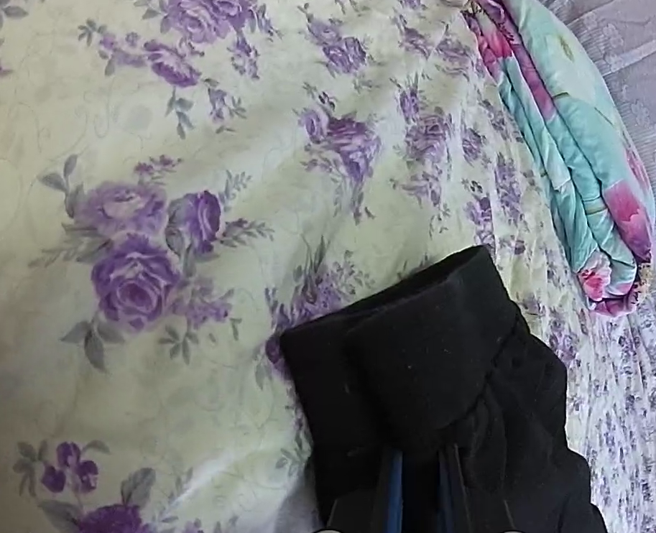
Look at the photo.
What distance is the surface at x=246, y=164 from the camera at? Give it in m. Estimated at 0.133 m.
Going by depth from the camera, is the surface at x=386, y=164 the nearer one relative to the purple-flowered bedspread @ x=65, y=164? no
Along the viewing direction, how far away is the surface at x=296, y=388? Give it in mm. The depth is 123 mm.
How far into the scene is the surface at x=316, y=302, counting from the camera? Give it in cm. Estimated at 14.4 cm.
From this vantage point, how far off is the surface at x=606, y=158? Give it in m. Approximately 0.434 m.
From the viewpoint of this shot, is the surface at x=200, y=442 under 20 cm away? yes
